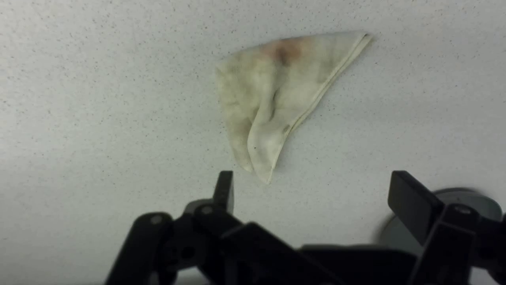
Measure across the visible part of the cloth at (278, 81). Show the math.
Physical size ≈ 13.6 cm
Opposite edges: (236, 52), (314, 107)
Apparent size = √((314 - 236)² + (107 - 52)²) = 95 px
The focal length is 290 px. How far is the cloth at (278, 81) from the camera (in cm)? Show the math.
Depth = focal length × physical size / apparent size = 290 × 13.6 / 95 = 41.5 cm
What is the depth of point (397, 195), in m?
0.152
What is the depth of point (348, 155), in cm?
48.8
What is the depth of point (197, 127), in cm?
42.7
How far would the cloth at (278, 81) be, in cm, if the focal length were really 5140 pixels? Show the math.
Depth = focal length × physical size / apparent size = 5140 × 13.6 / 95 = 735.8 cm
